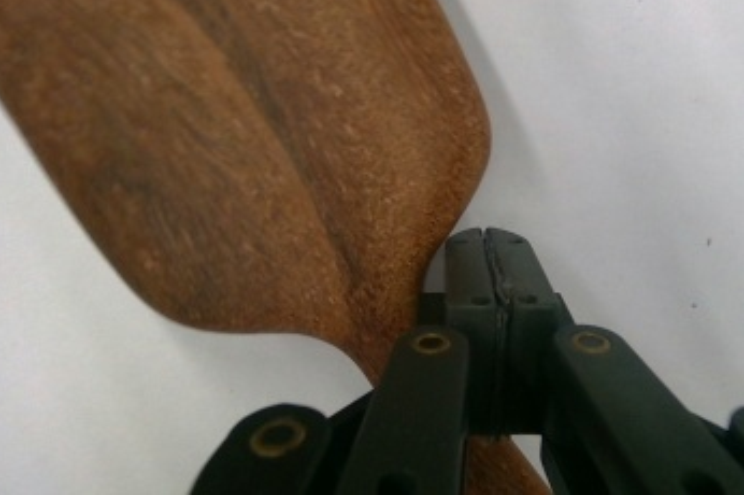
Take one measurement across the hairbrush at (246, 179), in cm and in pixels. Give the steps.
True span ≈ 9.0 cm
Edge pixels: (52, 179), (478, 179)
Span in pixels = 478 - 52 = 426 px
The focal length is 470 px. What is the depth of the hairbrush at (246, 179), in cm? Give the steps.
Depth = focal length · true span / span in pixels = 470 · 9.0 / 426 = 9.9 cm
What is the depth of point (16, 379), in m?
0.120
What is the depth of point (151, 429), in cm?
11.9
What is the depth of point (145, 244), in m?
0.098
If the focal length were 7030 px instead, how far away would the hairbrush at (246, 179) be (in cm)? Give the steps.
Depth = focal length · true span / span in pixels = 7030 · 9.0 / 426 = 148.5 cm
